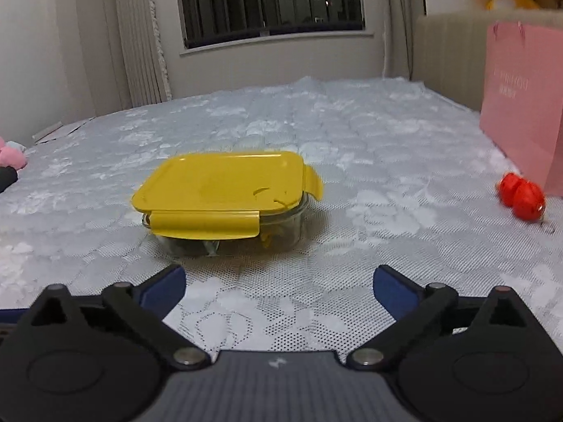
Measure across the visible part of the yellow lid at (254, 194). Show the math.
Physical span ≈ 21.6 cm
Endpoints: (132, 198), (322, 193)
Span in pixels = √((322 - 132)² + (198 - 193)²) = 190 px
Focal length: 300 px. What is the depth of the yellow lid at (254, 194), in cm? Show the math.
Distance = focal length · physical span / span in pixels = 300 · 21.6 / 190 = 34.1 cm
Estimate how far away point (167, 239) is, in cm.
36.7
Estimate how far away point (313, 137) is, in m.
0.638
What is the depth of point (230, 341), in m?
0.225
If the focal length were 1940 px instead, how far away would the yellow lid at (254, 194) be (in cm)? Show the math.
Distance = focal length · physical span / span in pixels = 1940 · 21.6 / 190 = 220.5 cm
